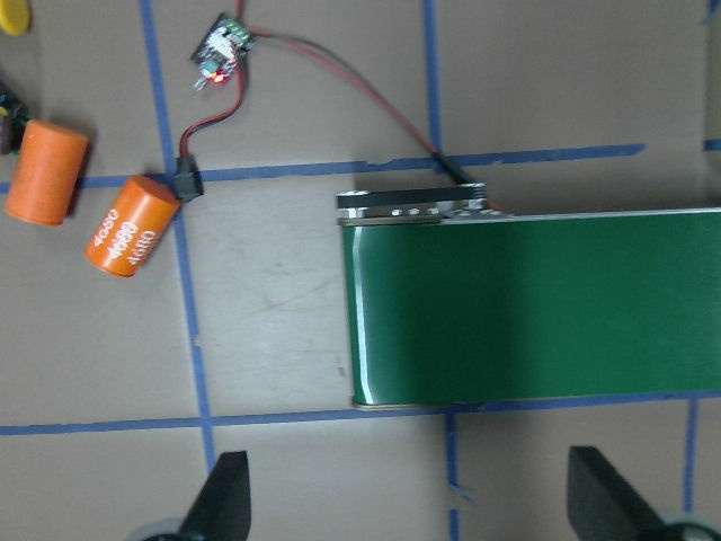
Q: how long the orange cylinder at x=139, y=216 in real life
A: 3.4 in
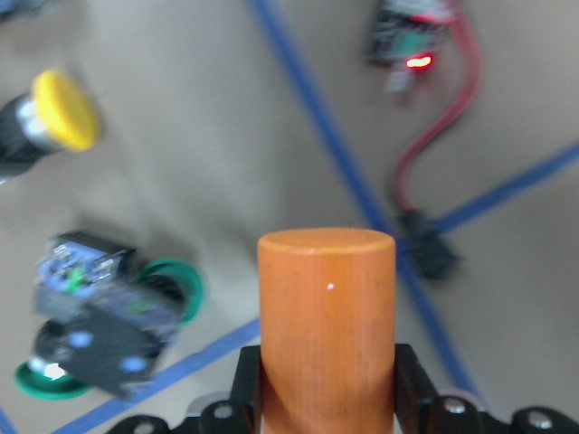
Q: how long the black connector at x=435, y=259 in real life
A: 1.7 in
